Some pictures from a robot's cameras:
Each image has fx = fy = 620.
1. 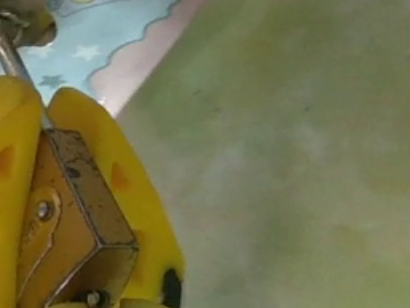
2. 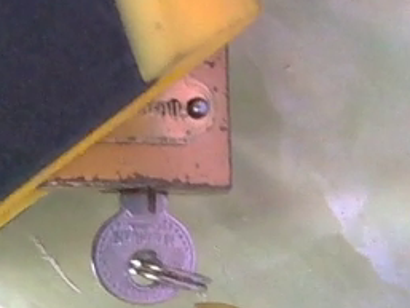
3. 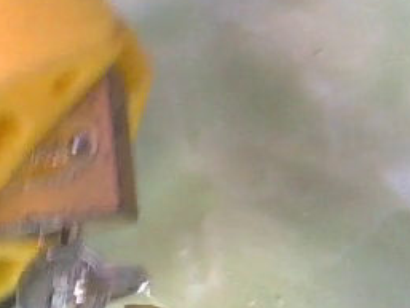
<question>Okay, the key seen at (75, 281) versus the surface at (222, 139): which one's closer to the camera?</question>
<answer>the key seen at (75, 281)</answer>
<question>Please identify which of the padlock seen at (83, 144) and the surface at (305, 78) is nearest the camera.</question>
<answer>the padlock seen at (83, 144)</answer>
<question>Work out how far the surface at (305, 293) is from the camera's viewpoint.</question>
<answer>about 5.3 inches</answer>
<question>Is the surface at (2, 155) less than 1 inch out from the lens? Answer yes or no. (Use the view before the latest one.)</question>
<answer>no</answer>
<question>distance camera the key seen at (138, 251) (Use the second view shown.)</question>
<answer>about 3.9 inches</answer>
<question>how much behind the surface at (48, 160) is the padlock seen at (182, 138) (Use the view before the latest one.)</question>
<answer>about 1.2 inches</answer>
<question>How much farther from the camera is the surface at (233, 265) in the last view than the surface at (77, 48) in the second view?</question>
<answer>3.1 inches</answer>
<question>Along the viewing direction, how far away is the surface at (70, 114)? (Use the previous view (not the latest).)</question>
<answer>about 2.5 inches</answer>
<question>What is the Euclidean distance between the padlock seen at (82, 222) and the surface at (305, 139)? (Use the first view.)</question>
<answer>about 2.9 inches</answer>
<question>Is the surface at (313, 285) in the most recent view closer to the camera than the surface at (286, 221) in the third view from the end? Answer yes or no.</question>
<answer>yes</answer>
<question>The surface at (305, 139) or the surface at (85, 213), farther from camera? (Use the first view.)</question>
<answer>the surface at (305, 139)</answer>
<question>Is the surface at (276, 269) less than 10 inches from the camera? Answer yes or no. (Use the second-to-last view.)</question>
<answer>yes</answer>
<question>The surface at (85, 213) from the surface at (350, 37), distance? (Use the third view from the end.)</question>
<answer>about 3.0 inches</answer>
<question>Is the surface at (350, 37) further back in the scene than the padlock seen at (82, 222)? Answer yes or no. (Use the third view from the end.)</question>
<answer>yes</answer>
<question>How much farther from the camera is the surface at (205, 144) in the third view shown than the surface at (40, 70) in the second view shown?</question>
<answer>3.5 inches</answer>
